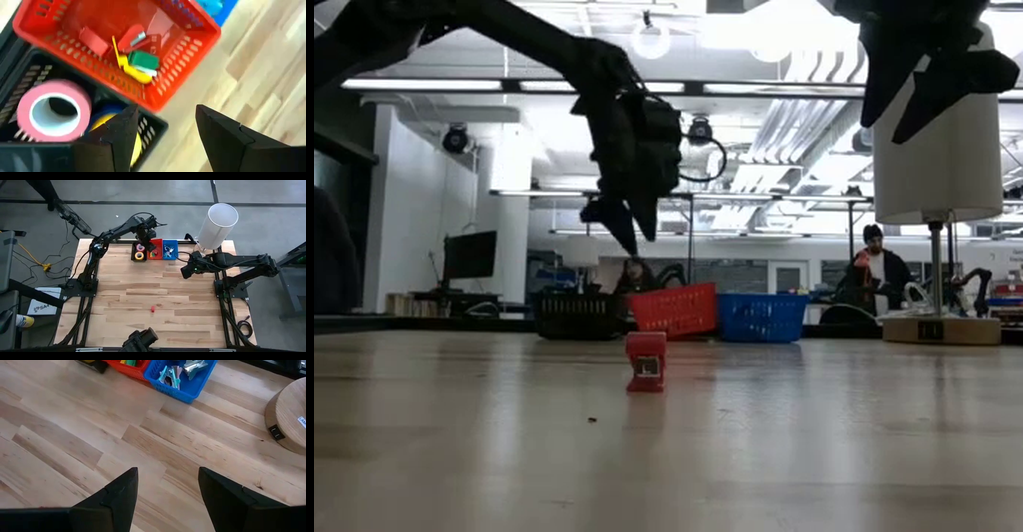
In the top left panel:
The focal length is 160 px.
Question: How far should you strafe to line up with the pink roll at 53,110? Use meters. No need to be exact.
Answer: Approximately 0.13m left.

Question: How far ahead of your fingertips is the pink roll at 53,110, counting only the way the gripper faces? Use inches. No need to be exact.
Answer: I'd say 3in.

